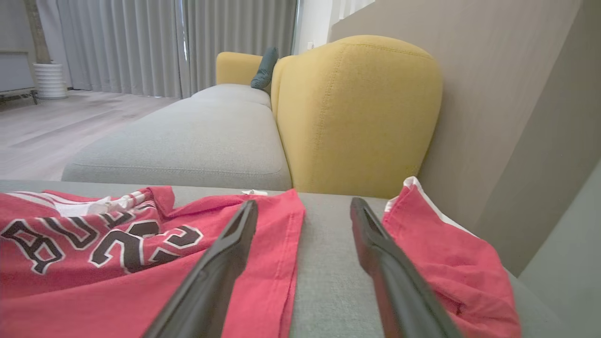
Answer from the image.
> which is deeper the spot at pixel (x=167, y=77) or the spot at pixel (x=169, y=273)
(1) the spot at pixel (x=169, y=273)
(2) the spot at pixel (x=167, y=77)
(2) the spot at pixel (x=167, y=77)
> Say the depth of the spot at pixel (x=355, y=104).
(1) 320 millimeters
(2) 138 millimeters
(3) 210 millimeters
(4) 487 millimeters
(4) 487 millimeters
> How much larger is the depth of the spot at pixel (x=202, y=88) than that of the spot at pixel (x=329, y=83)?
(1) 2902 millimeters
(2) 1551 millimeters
(1) 2902 millimeters
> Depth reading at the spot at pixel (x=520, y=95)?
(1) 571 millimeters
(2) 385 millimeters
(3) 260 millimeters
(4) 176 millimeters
(2) 385 millimeters
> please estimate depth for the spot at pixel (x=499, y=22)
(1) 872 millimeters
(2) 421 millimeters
(2) 421 millimeters
